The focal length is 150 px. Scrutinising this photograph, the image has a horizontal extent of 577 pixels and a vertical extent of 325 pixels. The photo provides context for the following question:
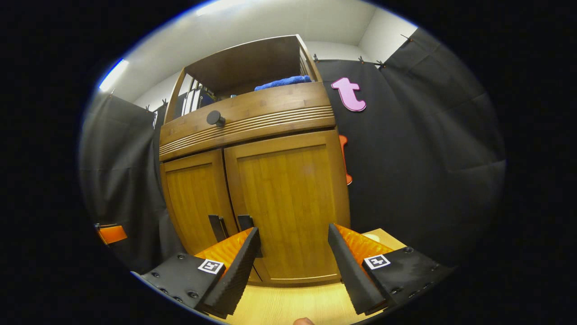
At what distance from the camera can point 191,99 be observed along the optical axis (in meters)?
0.450

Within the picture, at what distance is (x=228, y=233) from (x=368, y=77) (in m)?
1.335

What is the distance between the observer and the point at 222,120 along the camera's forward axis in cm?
33.5

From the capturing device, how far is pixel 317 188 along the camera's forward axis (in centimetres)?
32.0

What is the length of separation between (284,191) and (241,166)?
4.86 inches

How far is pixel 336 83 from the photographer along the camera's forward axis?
800 mm

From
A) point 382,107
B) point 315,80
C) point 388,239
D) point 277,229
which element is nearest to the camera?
point 277,229

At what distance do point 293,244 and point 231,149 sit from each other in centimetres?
31.7

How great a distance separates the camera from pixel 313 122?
0.324 meters

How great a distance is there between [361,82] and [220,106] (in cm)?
98.3

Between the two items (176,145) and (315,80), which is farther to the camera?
(315,80)

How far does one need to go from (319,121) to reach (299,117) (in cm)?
5.0

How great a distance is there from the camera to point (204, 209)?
0.351m

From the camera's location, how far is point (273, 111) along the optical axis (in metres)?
0.339

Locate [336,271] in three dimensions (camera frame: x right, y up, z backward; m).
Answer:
(0.144, -0.366, -0.314)

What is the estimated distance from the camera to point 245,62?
55.7 centimetres

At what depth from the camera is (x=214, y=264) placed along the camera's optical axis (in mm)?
64

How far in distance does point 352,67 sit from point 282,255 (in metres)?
1.351

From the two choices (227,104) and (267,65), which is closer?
(227,104)

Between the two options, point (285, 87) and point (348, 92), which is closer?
point (285, 87)

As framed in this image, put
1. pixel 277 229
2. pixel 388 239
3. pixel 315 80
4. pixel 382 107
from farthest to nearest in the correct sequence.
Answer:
pixel 382 107
pixel 388 239
pixel 315 80
pixel 277 229

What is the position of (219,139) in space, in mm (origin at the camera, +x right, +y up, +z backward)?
(-183, 78, -341)

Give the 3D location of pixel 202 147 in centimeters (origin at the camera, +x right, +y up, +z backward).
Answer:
(-24.0, 5.8, -34.3)
